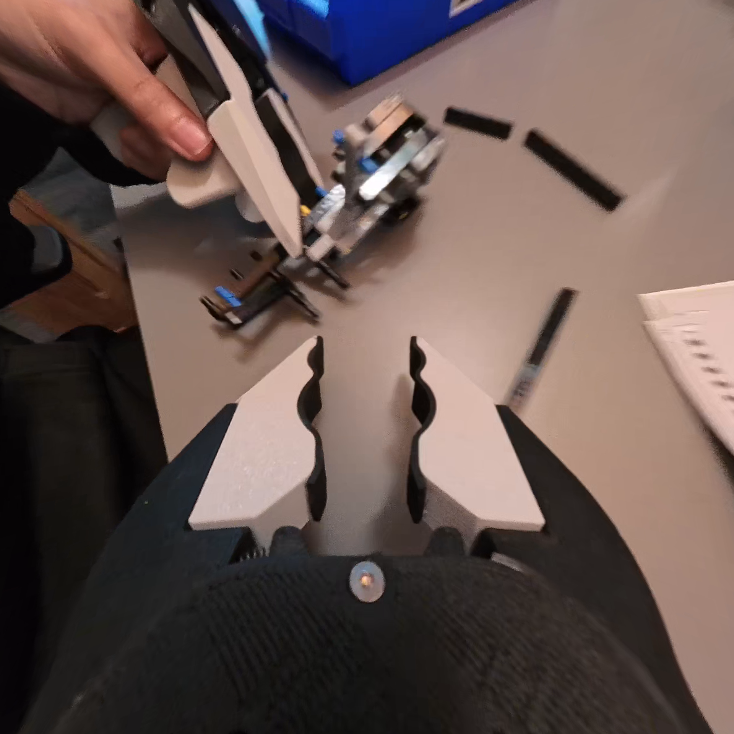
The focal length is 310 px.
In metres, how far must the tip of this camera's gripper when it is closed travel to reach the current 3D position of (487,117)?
0.213

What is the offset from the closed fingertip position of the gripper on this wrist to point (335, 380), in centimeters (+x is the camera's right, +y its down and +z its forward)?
(-1.8, 2.3, 2.7)

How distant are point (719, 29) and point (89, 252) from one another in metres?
1.039

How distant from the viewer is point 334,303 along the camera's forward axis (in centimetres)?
19.8

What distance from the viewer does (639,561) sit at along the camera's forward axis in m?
0.135

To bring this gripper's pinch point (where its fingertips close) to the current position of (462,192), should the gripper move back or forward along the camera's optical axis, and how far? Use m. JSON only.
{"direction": "forward", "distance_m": 0.069}

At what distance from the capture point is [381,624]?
4.5 centimetres

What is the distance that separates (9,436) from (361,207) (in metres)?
0.229

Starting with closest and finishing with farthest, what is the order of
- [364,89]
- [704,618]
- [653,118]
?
[704,618]
[653,118]
[364,89]

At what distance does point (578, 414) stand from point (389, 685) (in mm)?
162

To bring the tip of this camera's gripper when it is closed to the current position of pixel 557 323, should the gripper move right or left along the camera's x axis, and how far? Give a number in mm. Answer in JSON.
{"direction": "right", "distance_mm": 106}

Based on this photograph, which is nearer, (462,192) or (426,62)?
(462,192)

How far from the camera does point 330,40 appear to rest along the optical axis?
0.768 ft

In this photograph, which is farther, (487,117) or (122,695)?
(487,117)

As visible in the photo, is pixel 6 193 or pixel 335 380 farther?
pixel 6 193

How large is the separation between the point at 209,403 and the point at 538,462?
17.1 centimetres

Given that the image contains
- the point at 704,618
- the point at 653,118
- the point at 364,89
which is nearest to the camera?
the point at 704,618

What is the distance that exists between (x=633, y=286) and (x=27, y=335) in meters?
1.164

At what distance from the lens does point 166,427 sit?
0.582 ft

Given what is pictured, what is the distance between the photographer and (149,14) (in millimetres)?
119

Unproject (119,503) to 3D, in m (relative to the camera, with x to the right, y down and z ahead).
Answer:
(-0.134, 0.074, 0.167)

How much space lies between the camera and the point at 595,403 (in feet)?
0.530

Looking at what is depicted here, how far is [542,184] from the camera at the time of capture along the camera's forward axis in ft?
0.713

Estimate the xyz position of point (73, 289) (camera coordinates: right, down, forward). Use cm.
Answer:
(-63.7, -16.9, 66.9)

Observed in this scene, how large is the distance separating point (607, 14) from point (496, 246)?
0.287m

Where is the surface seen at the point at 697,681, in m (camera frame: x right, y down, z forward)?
(0.129, 0.123, 0.120)

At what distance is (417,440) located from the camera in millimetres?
80
